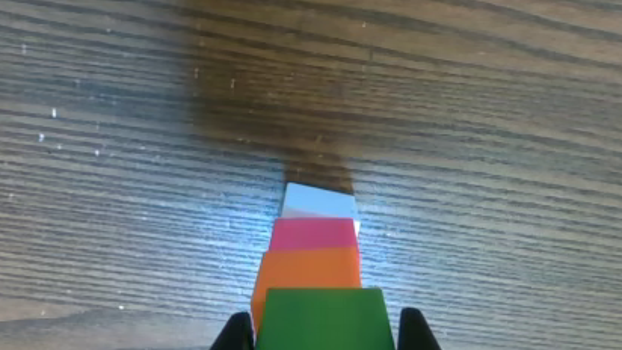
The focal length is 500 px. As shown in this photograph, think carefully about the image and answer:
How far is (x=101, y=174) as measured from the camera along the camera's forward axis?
0.604 feet

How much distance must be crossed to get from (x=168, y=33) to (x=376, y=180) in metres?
0.09

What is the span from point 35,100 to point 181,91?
0.173 feet

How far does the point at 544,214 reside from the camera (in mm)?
187

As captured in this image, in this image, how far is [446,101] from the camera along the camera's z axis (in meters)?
0.18

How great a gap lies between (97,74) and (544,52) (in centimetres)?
15.6

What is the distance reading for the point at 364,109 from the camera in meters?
0.18

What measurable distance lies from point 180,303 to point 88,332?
0.138 ft

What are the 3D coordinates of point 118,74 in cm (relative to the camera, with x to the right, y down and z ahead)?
(-6.8, -3.5, 17.4)

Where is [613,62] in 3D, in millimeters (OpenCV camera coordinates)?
(105, -39, 172)

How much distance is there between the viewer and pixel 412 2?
0.549ft

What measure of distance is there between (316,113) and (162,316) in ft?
0.34

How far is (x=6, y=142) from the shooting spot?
0.18 metres

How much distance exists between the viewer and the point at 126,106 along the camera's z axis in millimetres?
177

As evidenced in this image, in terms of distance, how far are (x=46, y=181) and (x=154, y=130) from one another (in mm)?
47

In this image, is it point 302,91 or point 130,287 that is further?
point 130,287

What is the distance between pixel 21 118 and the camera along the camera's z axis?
17.9cm

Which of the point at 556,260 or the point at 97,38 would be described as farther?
the point at 556,260

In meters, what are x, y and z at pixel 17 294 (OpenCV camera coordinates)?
(-0.119, 0.049, 0.198)

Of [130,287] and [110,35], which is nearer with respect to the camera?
[110,35]

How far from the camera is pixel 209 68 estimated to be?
0.17m
